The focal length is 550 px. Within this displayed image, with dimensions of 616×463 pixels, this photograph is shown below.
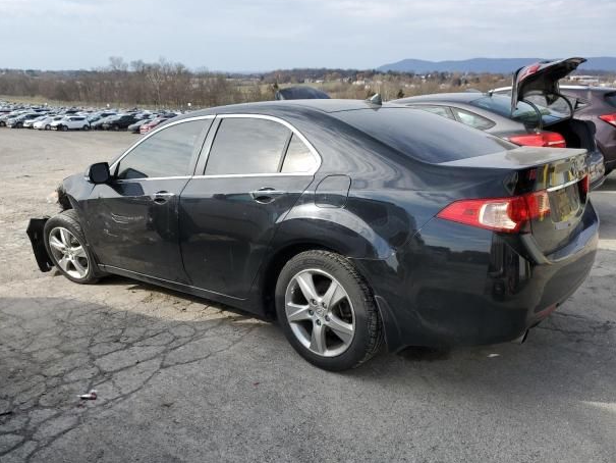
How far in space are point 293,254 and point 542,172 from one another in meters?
1.50

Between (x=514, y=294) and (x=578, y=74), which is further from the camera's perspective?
(x=578, y=74)

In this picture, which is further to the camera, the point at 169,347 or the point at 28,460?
the point at 169,347

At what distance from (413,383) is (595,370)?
111 cm

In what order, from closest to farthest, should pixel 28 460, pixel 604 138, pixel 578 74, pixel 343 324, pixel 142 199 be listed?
pixel 28 460, pixel 343 324, pixel 142 199, pixel 604 138, pixel 578 74

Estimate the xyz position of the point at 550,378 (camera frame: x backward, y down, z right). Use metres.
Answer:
(-3.22, 0.87, 1.43)

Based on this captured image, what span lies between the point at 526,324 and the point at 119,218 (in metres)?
3.10

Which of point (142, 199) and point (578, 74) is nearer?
point (142, 199)

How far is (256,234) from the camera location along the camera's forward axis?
11.4 ft

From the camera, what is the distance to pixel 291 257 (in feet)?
11.4

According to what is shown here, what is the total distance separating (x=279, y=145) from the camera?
3.54 meters

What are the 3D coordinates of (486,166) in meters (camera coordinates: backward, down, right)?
(-2.86, -0.34, 0.93)

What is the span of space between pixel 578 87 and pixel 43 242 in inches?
320

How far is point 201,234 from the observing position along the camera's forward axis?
377cm

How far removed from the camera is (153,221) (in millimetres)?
4085

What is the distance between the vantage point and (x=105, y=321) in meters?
4.19

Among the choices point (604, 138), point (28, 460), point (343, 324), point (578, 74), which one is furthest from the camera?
point (578, 74)

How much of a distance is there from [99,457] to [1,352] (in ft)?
5.19

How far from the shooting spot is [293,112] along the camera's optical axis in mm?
3581

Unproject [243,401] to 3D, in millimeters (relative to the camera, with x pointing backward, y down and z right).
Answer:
(-3058, 948, -359)

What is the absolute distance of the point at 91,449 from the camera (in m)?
2.66

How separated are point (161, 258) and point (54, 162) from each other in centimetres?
1708

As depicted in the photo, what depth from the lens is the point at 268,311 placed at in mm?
3654
